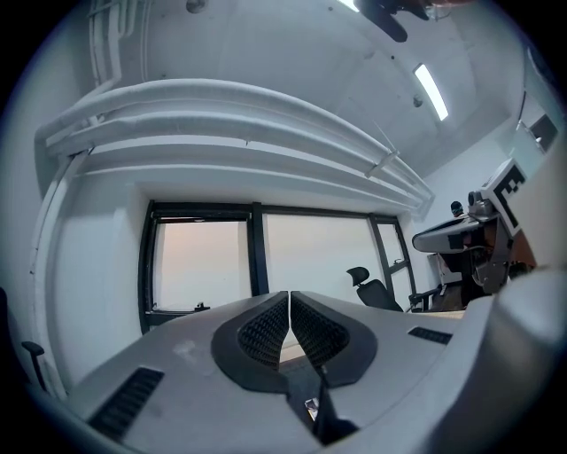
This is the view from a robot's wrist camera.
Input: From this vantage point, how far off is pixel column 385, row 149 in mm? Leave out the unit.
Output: 919
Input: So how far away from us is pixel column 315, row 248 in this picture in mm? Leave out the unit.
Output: 1272
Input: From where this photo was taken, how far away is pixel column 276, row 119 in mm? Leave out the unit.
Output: 684
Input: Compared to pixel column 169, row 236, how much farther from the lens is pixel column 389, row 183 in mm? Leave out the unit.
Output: 574
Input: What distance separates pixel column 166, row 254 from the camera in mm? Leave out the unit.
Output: 786
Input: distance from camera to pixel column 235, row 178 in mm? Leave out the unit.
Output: 860
